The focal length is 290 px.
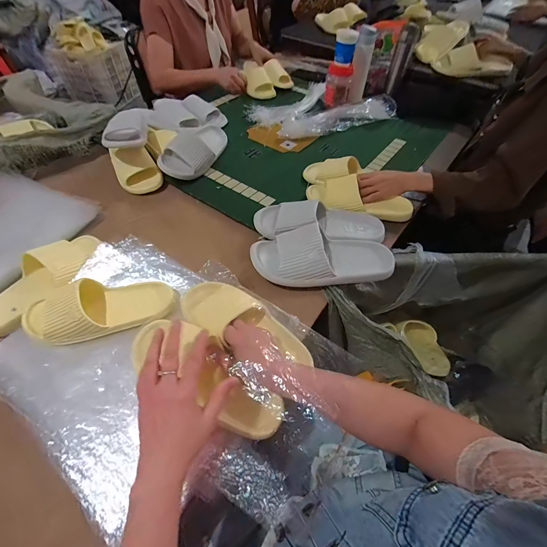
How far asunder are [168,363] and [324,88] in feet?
3.797

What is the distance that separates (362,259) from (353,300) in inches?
4.07

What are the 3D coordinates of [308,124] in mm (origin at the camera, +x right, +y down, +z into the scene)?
(121, -508, 977)

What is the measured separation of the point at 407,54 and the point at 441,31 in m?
0.193

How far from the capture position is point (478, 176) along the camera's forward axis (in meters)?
0.667

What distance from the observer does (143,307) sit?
0.521 meters

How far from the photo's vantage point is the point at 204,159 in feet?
2.607

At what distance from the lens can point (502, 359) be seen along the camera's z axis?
0.687 m

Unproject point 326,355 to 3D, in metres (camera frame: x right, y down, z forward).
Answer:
(0.085, 0.132, 0.458)

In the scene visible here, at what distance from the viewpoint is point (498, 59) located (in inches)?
38.60

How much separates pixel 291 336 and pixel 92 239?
479mm

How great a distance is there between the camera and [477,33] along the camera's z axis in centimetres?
112.9

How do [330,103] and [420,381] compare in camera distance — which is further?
[330,103]

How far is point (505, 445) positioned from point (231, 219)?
62.0cm

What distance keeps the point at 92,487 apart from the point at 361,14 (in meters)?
1.819

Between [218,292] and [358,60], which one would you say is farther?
[358,60]

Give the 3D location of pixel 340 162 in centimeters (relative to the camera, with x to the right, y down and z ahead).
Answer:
(17.5, -29.2, 75.3)

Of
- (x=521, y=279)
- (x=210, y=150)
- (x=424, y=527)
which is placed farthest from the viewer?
(x=210, y=150)

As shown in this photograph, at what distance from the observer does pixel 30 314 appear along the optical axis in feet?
1.605

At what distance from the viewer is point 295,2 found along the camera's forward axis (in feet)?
4.955

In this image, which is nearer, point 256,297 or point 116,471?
point 116,471

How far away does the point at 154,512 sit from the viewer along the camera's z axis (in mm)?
287

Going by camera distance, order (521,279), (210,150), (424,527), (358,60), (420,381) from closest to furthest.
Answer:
(424,527)
(420,381)
(521,279)
(210,150)
(358,60)
